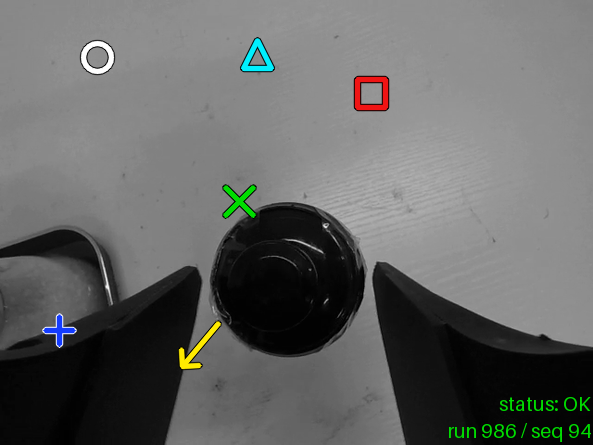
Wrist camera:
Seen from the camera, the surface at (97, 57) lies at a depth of 276 millimetres.
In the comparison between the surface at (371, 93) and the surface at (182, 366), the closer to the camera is the surface at (182, 366).
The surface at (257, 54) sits 264 millimetres from the camera.
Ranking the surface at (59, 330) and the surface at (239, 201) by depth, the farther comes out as the surface at (239, 201).
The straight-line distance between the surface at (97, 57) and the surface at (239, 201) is 161 millimetres.
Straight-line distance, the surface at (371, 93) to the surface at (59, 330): 231 millimetres.
